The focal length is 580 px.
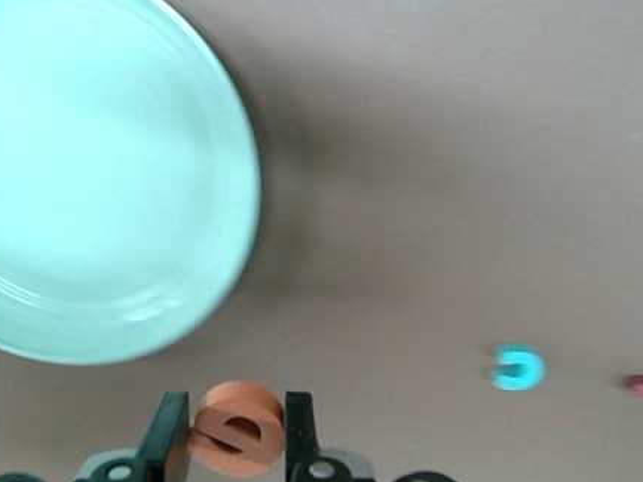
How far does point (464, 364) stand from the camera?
319mm

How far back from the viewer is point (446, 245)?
292 mm

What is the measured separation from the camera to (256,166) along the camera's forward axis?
0.816 feet

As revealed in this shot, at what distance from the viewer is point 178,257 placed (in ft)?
0.930

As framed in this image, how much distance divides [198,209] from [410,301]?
119mm

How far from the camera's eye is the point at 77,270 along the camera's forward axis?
0.291 metres

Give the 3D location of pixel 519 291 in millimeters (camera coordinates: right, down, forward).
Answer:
(99, 25, 302)

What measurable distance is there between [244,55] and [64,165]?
103mm

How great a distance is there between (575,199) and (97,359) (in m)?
0.248

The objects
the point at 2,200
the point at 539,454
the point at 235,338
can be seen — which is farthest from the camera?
the point at 539,454

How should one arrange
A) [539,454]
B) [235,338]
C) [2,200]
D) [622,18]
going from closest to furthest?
[622,18], [2,200], [235,338], [539,454]

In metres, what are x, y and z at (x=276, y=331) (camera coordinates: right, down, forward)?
(-0.025, 0.048, 0.312)

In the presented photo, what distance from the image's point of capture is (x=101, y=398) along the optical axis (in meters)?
0.331

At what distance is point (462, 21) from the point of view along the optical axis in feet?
0.822

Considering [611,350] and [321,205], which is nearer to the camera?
[321,205]

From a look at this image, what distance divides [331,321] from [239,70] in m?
0.138

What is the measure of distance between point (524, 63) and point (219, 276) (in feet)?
0.555

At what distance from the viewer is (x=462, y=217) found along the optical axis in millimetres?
286

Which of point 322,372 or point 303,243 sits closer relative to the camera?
point 303,243

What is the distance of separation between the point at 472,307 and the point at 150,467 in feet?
0.710

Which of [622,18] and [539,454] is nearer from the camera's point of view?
[622,18]

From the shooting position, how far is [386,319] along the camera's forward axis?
30.8 cm

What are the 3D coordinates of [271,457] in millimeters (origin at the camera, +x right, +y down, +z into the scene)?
(-14, 58, 156)
